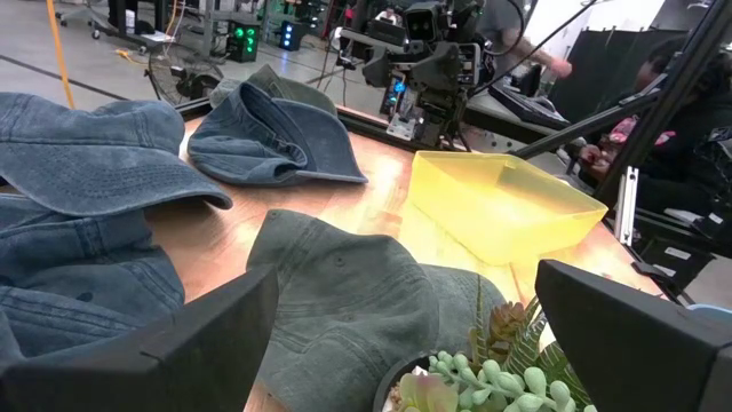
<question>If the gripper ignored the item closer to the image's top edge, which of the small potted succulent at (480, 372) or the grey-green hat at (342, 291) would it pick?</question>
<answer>the small potted succulent</answer>
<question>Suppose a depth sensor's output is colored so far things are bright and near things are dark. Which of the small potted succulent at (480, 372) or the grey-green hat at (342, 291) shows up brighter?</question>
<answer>the grey-green hat</answer>
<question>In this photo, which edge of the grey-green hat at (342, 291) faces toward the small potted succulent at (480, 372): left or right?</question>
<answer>right</answer>
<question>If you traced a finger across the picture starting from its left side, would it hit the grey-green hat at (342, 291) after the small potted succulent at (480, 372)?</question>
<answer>no</answer>
